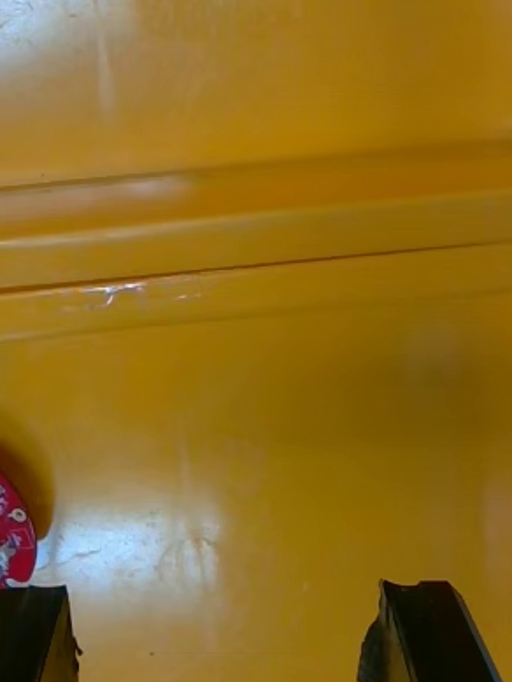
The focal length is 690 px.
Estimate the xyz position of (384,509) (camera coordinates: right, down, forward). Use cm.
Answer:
(5.5, 7.1, 30.4)

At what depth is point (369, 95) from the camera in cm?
23.9

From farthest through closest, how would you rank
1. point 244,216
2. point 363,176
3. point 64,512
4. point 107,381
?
point 64,512 > point 107,381 > point 363,176 > point 244,216

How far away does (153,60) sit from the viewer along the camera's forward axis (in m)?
0.23

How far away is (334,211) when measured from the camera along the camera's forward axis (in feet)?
0.62

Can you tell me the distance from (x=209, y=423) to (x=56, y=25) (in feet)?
0.53

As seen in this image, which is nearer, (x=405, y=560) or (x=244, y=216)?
(x=244, y=216)

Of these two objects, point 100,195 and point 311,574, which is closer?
point 100,195

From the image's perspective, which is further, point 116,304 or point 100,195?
point 100,195

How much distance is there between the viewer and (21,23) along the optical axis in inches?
8.85

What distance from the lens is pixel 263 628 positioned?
327 millimetres

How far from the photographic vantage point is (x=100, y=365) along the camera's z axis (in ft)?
0.90

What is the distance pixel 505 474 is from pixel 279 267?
0.533ft

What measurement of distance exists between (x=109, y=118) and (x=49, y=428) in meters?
0.13

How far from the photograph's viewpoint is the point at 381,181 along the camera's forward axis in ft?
0.69

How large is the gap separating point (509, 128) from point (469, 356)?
0.292 feet

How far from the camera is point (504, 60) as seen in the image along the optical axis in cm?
23.6

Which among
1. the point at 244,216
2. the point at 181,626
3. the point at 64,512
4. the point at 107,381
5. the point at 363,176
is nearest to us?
the point at 244,216

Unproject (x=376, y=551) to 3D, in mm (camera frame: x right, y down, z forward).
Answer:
(52, 91, 312)

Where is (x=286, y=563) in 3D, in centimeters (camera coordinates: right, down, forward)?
(1.3, 9.7, 31.3)

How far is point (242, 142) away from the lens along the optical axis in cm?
24.3

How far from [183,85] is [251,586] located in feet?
0.71

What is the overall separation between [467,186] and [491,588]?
0.671 feet
